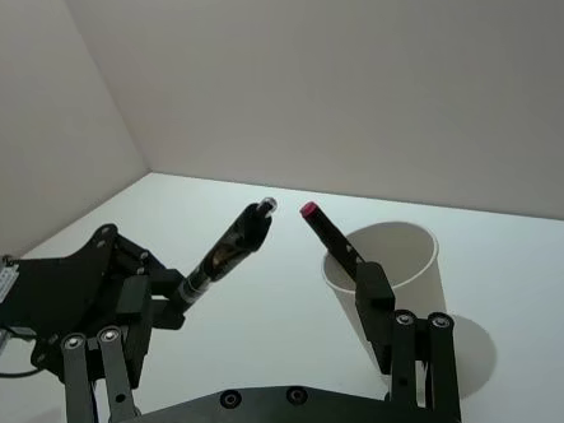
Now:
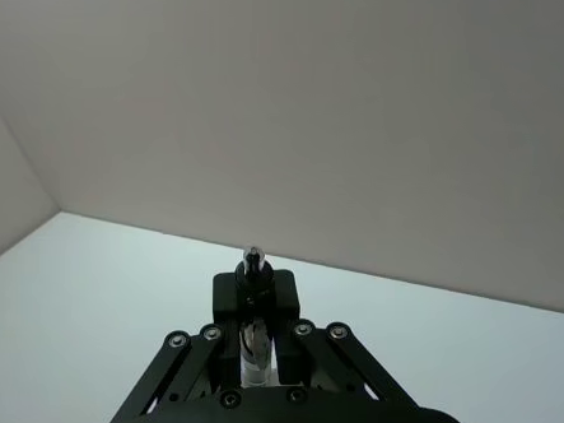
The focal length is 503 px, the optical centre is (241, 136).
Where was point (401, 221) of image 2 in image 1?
[445, 147]
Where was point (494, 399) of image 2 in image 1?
[510, 273]
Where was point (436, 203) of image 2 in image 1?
[475, 130]
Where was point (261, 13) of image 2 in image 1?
out of view
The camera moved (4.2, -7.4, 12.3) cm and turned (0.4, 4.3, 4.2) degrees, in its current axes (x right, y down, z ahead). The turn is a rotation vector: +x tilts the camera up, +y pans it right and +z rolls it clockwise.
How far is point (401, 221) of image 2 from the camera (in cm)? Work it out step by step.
In image 1: (445, 147)
Lens distortion: small
Corrected for the turn = (445, 147) rotated by (-0.4, -4.3, -4.2) degrees = (403, 137)
Shift in y = 137 - 221 = -84 px
Pixels from centre = 137 - 136 = 1 px
Depth = (focal length × move down - pixels from centre × move ahead) / shift = (503 × (-7.4) - 1 × 12.3) / (-84) = (-3722.2 - 12.3) / (-84) = -3734.5 / (-84) = 44.5 cm
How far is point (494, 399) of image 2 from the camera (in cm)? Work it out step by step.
In image 1: (510, 273)
Lens distortion: small
Corrected for the turn = (510, 273) rotated by (-0.4, -4.3, -4.2) degrees = (473, 254)
Shift in y = 254 - 399 = -145 px
Pixels from centre = 254 - 136 = 118 px
Depth = (focal length × move down - pixels from centre × move ahead) / shift = (503 × (-7.4) - 118 × 12.3) / (-145) = (-3722.2 - 1451.4) / (-145) = -5173.6 / (-145) = 35.7 cm
